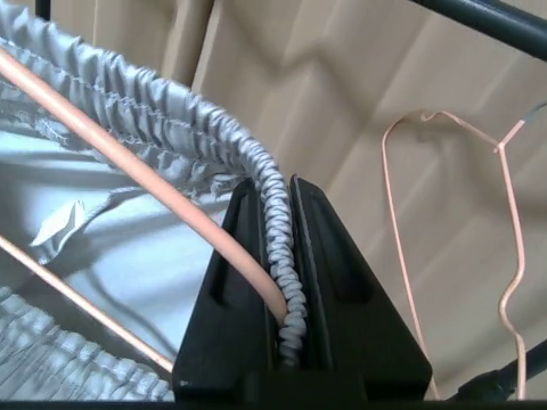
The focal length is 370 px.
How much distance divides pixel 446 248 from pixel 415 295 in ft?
0.361

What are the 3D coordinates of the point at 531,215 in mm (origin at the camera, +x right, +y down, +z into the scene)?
(345, 15, 513)

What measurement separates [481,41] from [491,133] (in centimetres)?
12.3

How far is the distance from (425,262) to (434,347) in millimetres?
174

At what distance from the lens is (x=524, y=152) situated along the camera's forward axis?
49.4 cm

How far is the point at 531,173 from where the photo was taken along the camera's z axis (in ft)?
1.633

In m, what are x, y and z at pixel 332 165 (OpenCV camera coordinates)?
(0.094, -0.064, 0.609)

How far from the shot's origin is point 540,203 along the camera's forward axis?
50.3 centimetres

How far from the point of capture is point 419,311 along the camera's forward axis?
26.32 inches

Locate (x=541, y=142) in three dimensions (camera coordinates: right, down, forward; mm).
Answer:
(335, -78, 479)

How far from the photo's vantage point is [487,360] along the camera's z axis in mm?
633

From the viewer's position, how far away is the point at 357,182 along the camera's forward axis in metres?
0.605

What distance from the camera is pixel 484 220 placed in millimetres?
548

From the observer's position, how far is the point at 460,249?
0.580m

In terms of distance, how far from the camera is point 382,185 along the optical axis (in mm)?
593
